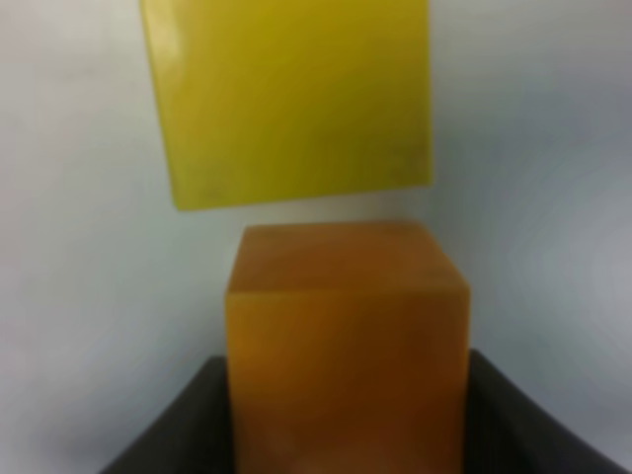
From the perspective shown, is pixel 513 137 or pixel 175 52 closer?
pixel 175 52

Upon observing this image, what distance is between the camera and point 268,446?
9.8cm

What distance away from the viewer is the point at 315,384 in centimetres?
9.4

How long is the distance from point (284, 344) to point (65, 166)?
61 mm

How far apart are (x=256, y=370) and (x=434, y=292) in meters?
0.030

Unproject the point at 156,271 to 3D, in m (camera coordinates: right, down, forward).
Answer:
(-0.034, 0.007, 0.127)

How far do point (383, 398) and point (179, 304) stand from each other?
0.054 metres

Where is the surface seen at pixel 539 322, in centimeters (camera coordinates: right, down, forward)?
(5.2, 2.0, 14.3)

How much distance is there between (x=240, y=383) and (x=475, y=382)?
0.130 ft

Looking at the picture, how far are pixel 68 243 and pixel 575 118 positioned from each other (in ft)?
0.360

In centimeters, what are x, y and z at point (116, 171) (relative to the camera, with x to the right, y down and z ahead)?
(-4.0, -1.3, 12.1)

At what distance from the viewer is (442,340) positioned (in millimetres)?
94

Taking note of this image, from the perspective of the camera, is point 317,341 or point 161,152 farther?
point 161,152

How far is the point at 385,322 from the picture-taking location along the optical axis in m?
0.092

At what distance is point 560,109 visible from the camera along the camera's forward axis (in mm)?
130

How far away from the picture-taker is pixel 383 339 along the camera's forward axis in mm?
93

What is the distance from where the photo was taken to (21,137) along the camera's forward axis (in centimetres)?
11.7

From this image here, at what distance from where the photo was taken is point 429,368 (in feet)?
0.312

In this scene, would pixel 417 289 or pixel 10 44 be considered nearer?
pixel 417 289

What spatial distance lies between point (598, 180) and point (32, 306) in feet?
0.410

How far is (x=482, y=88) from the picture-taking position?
0.126 meters
